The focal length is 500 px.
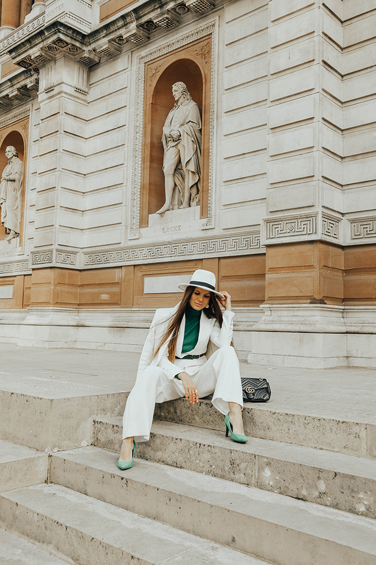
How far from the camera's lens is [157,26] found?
11.8m

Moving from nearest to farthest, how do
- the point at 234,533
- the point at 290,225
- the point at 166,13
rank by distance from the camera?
the point at 234,533 < the point at 290,225 < the point at 166,13

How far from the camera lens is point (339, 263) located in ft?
27.8

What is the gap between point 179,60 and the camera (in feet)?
38.5

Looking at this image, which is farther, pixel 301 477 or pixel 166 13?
pixel 166 13

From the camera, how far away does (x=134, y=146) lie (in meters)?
12.2

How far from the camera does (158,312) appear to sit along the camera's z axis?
15.0ft

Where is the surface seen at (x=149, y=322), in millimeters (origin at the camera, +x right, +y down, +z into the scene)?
(-864, 895, 11180)

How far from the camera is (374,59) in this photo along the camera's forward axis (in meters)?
8.46

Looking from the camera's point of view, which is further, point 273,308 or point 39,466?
point 273,308

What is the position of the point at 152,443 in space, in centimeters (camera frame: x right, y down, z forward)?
(-29, 131, 407)

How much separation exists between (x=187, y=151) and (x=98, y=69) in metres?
4.11

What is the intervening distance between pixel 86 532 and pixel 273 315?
5.68 m

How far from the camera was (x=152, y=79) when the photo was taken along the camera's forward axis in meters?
12.2

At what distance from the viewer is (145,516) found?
3.39 meters

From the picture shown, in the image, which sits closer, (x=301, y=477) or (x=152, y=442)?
(x=301, y=477)

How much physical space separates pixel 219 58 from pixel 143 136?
2583 mm

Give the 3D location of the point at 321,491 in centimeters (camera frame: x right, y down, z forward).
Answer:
(84, 130, 311)

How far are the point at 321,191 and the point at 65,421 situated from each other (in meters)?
5.60

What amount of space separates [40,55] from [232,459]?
12.9 m

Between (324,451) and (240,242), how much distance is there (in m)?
6.56

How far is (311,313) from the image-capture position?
7.85m

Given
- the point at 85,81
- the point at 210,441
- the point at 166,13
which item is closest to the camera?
the point at 210,441
